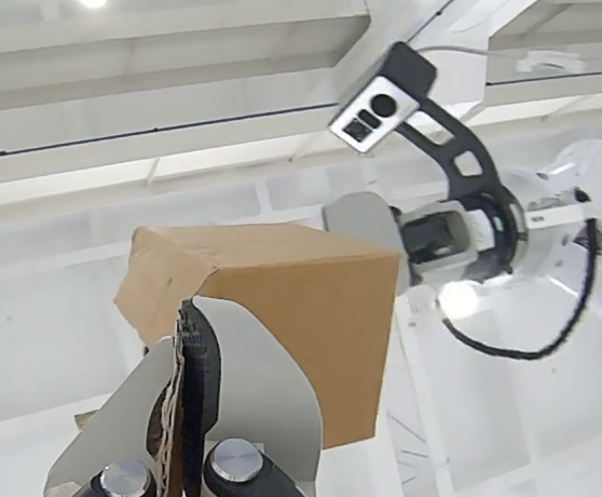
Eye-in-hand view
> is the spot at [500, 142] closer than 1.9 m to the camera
No.
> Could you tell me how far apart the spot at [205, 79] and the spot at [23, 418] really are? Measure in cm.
Around 248.1 cm.
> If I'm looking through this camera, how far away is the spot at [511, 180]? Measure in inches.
Around 15.2 in.
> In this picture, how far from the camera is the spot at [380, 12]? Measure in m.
Around 3.821 m.
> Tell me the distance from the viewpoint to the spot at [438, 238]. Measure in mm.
Around 347 mm.
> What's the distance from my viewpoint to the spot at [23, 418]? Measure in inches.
Around 109.9 in.
